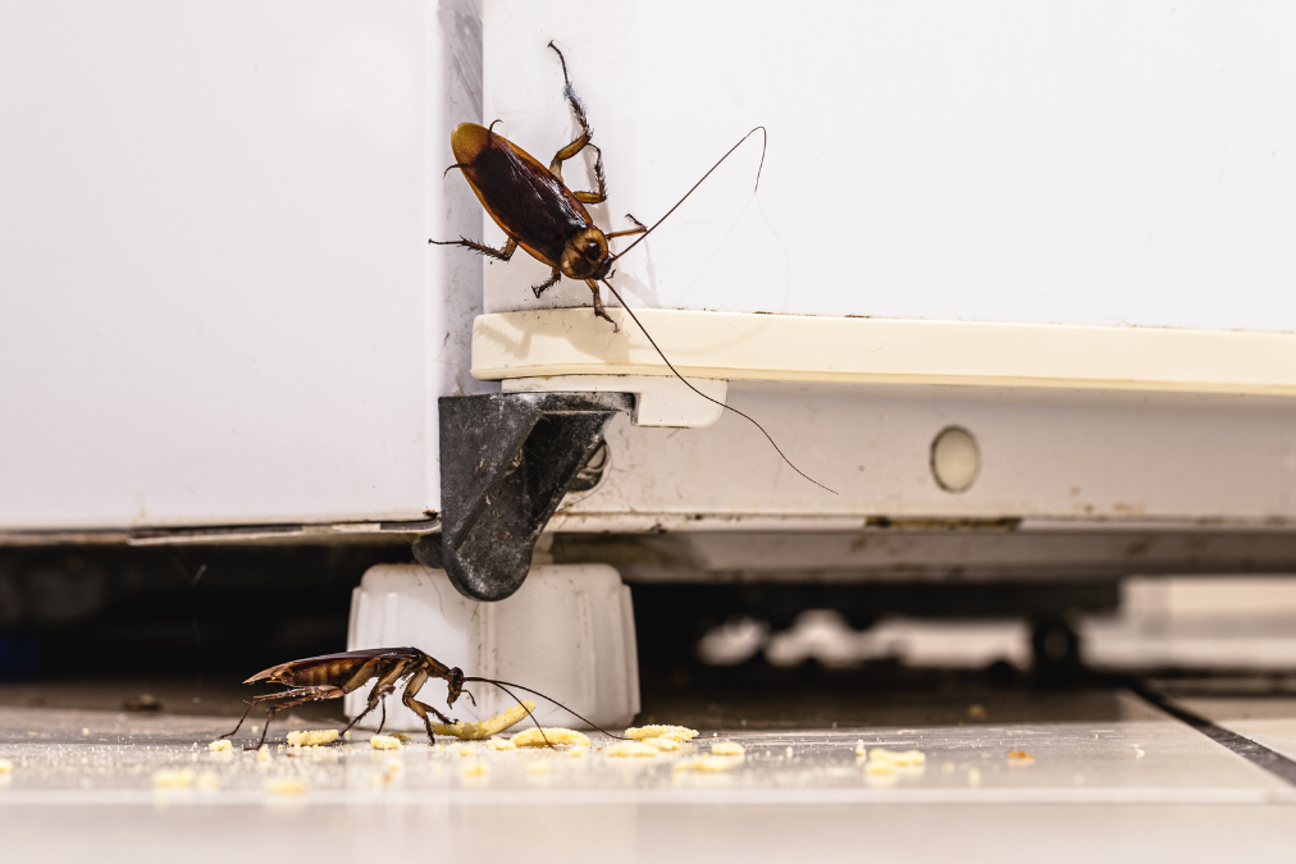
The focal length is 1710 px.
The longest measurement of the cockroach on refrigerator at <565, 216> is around 8 cm.
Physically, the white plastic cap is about 5 cm in length.
